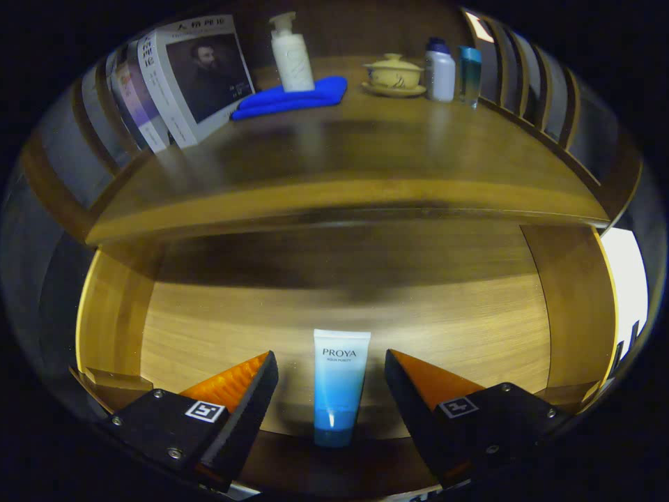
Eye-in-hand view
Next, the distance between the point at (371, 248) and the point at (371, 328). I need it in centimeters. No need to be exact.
9 cm.

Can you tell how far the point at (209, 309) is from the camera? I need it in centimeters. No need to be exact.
21 cm.

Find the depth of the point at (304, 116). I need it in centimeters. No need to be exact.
19 cm.

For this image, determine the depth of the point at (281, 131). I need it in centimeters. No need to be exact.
18 cm.

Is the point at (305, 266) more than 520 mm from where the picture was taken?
No.

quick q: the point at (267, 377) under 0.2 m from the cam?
Yes.

